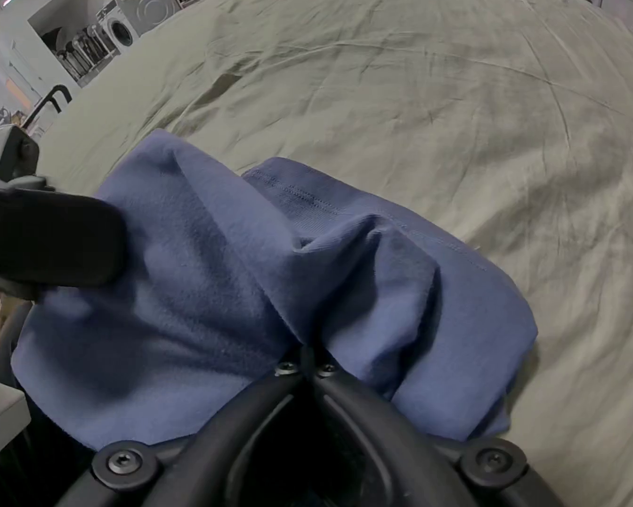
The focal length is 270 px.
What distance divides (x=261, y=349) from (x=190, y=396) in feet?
0.143

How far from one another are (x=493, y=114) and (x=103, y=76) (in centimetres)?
103.3

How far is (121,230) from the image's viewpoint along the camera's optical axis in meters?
0.113

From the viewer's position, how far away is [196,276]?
104mm

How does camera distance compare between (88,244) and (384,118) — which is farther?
(384,118)

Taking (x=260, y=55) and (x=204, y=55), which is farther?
(x=204, y=55)

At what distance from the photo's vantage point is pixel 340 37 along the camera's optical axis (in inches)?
8.74

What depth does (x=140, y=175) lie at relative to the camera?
4.47 inches

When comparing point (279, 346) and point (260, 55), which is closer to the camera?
point (279, 346)

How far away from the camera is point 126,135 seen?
0.244 metres

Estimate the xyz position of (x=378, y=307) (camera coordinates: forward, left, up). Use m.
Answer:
(0.097, -0.023, -0.020)

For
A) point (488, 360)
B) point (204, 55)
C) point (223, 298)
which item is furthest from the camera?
point (204, 55)

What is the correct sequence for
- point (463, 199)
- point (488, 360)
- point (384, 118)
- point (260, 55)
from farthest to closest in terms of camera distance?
point (260, 55) → point (384, 118) → point (463, 199) → point (488, 360)

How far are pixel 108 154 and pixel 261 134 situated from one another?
0.714ft

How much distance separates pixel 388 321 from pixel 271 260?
0.047 meters

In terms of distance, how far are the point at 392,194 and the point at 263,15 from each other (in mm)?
423

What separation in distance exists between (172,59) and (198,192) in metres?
0.432

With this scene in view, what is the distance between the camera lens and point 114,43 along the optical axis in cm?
159.9

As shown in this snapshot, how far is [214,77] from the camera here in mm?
238

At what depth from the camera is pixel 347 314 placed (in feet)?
0.333

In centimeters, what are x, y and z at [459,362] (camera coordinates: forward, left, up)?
(8.5, -5.3, -4.1)

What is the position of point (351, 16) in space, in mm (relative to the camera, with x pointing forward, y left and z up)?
(248, -47, 300)

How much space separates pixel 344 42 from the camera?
0.215 m
